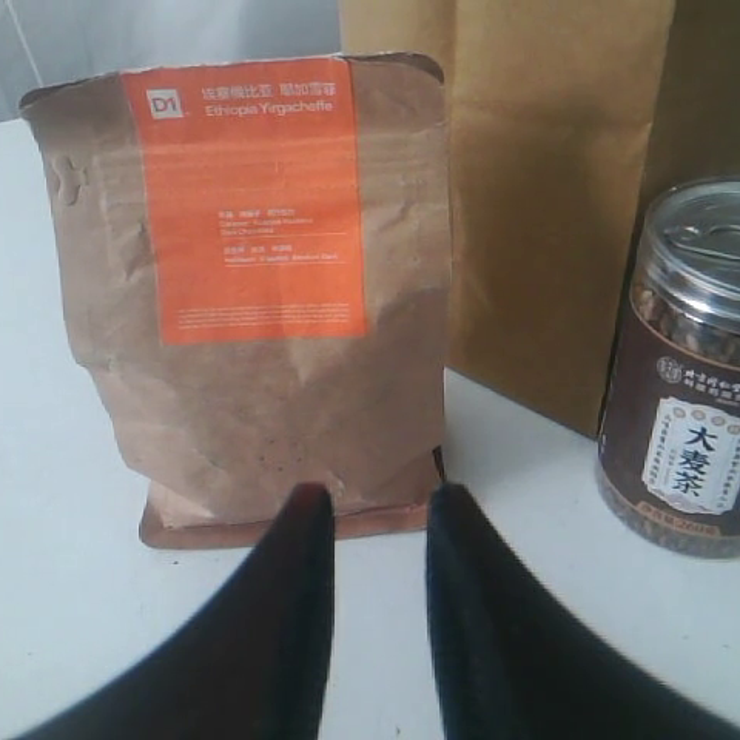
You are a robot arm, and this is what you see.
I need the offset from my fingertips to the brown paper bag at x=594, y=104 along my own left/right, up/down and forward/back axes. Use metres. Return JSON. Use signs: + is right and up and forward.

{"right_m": 0.072, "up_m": 0.055, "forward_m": 0.161}

